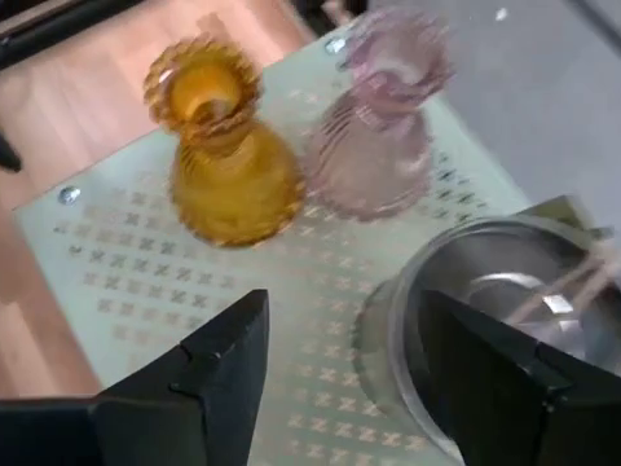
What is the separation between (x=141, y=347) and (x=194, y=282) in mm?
39

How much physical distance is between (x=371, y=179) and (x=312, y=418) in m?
0.116

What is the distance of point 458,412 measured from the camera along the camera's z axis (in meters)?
0.085

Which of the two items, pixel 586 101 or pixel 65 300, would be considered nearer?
pixel 65 300

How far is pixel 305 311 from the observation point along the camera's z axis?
207 mm

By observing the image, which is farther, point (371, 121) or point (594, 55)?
point (594, 55)

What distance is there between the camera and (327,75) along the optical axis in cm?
24.2

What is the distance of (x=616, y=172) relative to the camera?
3.612 feet

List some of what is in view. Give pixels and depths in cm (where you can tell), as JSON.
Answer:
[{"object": "pink glass holder", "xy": [375, 130]}, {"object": "amber glass holder", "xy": [224, 175]}, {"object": "silvery metal cup", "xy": [479, 266], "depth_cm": 12.7}]

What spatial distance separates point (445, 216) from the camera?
0.220 meters

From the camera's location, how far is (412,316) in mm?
121

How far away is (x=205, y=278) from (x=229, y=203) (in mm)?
42

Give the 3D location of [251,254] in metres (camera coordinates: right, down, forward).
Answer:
(-0.030, 0.011, 0.214)

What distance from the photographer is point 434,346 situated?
0.096 m

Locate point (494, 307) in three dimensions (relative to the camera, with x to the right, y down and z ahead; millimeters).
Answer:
(55, 22, 124)

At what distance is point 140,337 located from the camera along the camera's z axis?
0.660 ft

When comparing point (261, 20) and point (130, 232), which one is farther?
point (261, 20)

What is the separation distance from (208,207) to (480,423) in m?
0.155
